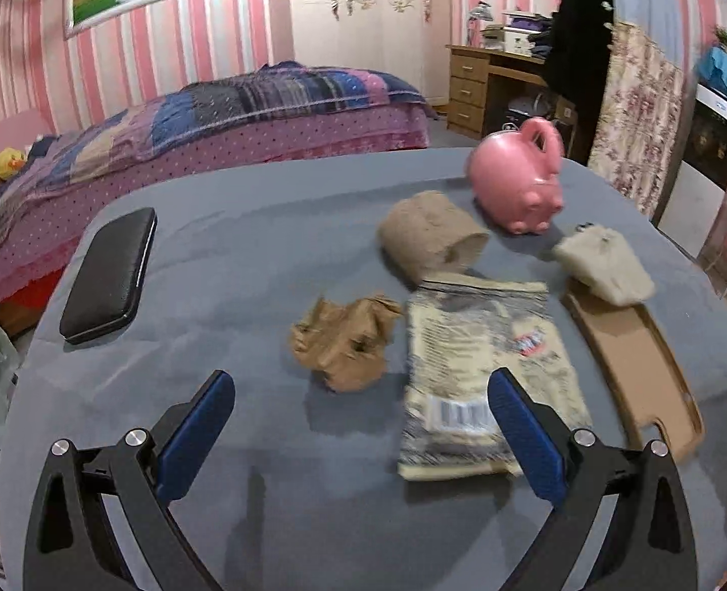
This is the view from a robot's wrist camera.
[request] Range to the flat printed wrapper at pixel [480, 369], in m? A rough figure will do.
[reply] about 0.15 meters
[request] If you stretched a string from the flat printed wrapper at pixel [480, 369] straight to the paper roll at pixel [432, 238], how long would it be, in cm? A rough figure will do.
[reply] about 8 centimeters
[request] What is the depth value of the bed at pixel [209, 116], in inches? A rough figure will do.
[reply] about 31 inches
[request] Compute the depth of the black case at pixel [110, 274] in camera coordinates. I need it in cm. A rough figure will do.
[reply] about 19 centimeters
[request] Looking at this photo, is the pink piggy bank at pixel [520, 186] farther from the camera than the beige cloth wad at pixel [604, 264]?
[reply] yep
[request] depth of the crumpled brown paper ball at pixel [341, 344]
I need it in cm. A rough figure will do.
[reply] about 13 centimeters
